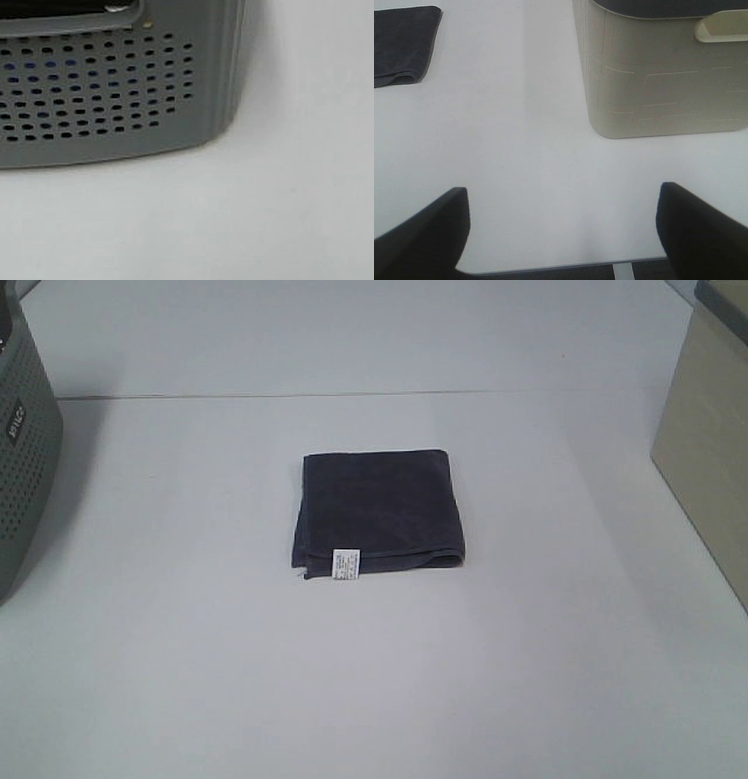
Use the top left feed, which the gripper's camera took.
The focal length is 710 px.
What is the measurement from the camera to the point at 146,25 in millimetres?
347

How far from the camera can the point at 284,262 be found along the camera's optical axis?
403 mm

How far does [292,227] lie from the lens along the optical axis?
0.417 m

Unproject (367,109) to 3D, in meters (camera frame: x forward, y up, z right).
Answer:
(0.469, 0.021, 0.120)

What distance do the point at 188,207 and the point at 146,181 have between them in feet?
0.105

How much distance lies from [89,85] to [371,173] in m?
0.182

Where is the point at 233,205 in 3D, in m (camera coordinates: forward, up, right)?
(0.426, -0.039, 0.028)

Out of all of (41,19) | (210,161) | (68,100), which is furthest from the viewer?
(210,161)

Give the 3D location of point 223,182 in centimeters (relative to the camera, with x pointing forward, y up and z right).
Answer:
(43.6, -2.6, 2.2)

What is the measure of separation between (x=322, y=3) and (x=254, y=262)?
0.737 ft

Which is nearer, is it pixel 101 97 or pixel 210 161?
pixel 101 97

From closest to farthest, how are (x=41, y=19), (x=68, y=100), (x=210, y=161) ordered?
1. (x=41, y=19)
2. (x=68, y=100)
3. (x=210, y=161)

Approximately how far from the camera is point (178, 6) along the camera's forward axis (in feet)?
1.110

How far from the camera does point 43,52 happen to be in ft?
1.163

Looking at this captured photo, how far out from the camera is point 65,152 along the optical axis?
1.400ft

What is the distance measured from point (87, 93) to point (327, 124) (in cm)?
16.5

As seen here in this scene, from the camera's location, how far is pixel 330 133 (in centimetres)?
45.7

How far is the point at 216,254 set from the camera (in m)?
0.407

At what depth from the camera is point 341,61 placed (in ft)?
1.628

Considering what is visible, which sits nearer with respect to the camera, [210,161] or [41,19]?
[41,19]

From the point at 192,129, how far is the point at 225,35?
0.081m

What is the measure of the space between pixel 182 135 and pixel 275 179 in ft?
0.207
